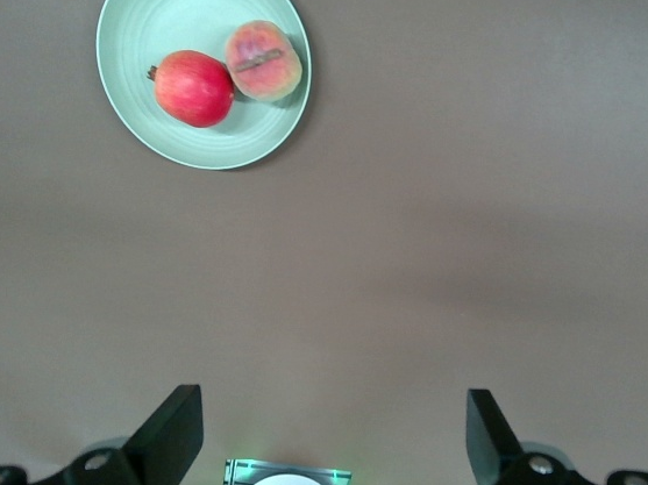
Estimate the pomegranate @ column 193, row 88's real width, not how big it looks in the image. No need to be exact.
In reality, the pomegranate @ column 193, row 88 is 8 centimeters wide.

